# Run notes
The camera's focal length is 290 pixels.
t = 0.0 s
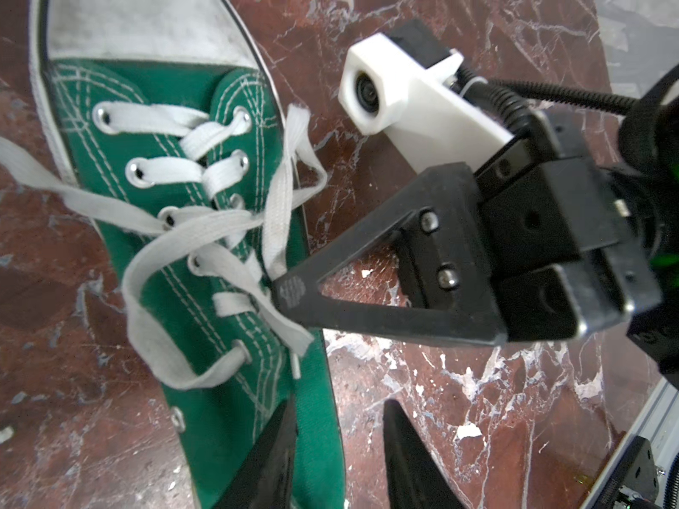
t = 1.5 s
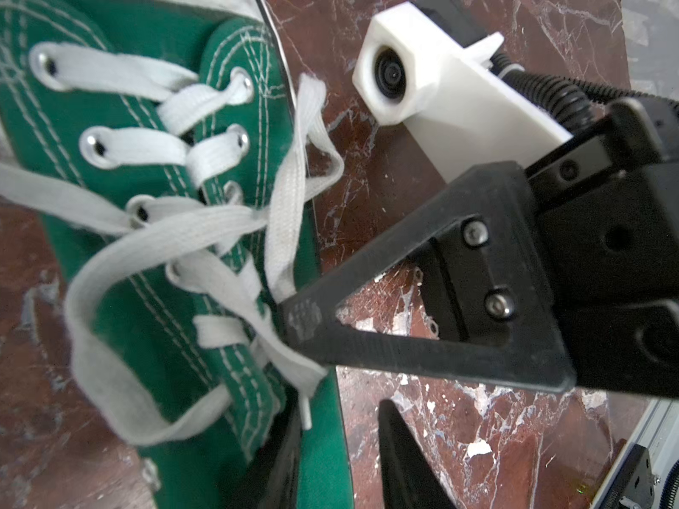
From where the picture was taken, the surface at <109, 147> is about 7.2cm away.
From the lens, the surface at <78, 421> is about 9.9cm away.
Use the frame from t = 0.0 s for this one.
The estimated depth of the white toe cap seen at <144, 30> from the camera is 10.0cm.
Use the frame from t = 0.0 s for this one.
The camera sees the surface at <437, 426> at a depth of 20.6cm.
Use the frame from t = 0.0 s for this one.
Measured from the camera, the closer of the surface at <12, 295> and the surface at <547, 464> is the surface at <12, 295>.
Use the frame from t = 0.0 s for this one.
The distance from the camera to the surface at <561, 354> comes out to 28.8cm.
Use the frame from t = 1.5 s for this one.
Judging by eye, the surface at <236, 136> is 9.0cm from the camera.
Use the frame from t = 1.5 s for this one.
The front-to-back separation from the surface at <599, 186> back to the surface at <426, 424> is 10.3cm.
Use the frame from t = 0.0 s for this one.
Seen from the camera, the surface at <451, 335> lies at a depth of 9.7cm.
